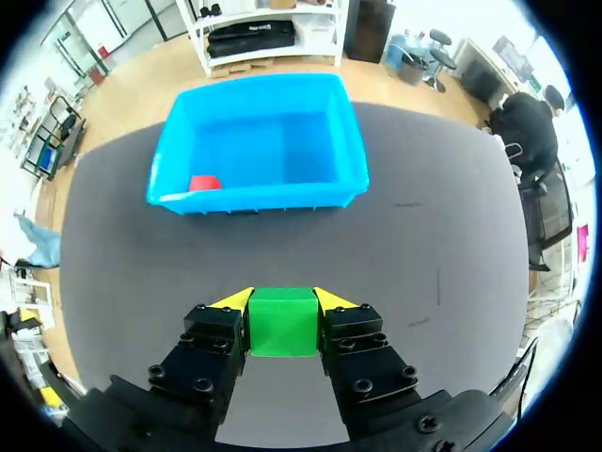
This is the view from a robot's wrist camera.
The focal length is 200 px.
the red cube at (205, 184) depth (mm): 216
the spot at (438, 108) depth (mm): 1144
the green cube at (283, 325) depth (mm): 86
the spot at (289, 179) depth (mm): 246
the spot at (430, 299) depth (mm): 202
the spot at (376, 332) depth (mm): 70
